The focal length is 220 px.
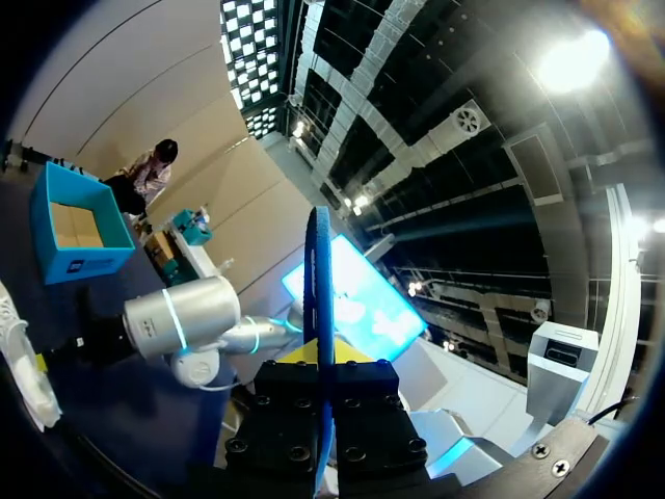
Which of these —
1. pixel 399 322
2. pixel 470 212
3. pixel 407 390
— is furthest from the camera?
pixel 470 212

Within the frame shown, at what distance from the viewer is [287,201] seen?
229.3 cm

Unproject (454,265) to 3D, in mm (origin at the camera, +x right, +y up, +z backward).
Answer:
(3845, -336, -6048)

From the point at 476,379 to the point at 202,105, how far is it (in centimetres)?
421.6

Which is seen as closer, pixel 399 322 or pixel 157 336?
pixel 157 336

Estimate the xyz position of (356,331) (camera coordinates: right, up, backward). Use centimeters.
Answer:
(19.1, -55.3, -152.1)

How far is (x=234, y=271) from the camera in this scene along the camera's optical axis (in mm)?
2047

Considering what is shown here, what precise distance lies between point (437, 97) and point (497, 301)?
18.327ft

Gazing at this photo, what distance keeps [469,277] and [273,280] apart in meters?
6.006

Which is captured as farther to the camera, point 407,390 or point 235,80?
point 235,80

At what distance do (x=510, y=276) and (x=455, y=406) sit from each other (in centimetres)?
434.9

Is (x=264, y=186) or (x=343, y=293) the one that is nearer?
(x=343, y=293)

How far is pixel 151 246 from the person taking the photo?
1.380 meters

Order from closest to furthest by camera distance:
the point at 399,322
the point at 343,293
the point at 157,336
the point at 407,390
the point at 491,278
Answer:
the point at 157,336
the point at 399,322
the point at 343,293
the point at 407,390
the point at 491,278

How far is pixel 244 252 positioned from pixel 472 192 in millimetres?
4762

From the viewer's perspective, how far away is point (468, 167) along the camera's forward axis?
3.833 metres

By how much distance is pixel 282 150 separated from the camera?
8479mm

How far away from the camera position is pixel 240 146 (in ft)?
7.660

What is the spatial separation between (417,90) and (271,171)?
359.0cm

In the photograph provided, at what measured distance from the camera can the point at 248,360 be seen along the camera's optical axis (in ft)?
6.271

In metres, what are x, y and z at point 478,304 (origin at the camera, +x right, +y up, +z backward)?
(4.766, -1.588, -5.800)

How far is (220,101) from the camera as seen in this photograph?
1.735 meters

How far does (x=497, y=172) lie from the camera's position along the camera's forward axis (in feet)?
10.672
